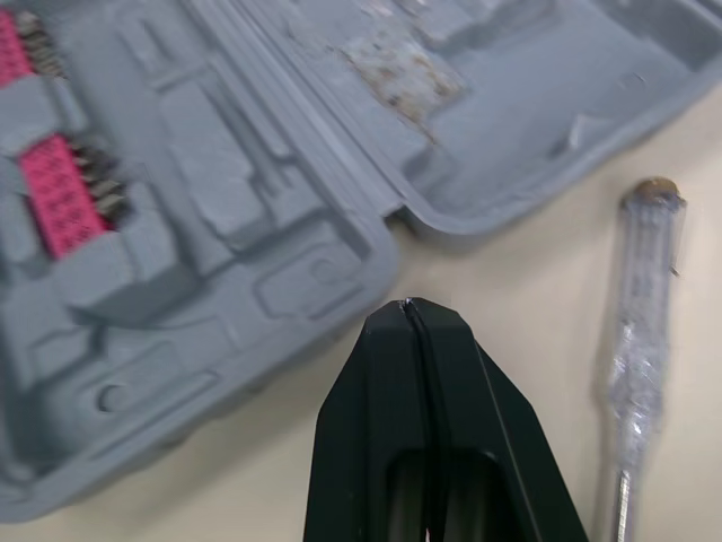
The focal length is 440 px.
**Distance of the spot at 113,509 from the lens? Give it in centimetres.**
11.1 cm.

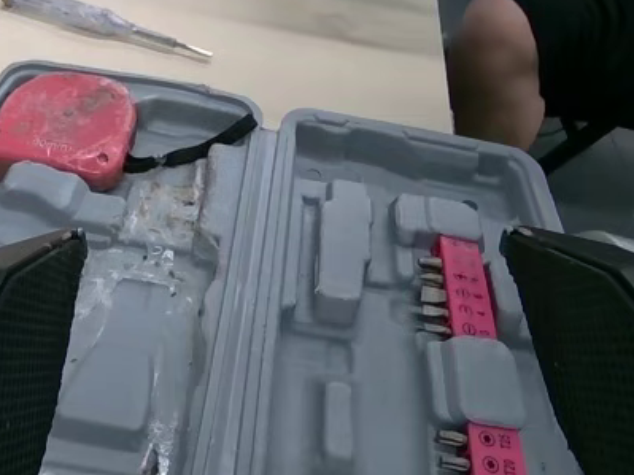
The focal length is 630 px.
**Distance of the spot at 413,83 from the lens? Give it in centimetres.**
36.1 cm.

